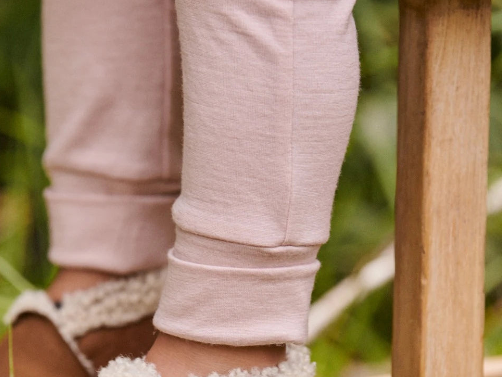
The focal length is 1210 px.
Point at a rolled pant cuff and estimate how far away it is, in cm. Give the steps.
Pixel: (236, 303)
Edges: (160, 302), (309, 303)
Size in pixels = √((309 - 160)² + (303 - 302)²) = 149 px
Actual size ≈ 5.4 cm
Depth = focal length · actual size / size in pixels = 1210 · 5.4 / 149 = 43.9 cm
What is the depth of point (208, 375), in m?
0.45
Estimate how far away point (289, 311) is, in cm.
44.6
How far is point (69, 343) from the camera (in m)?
0.52
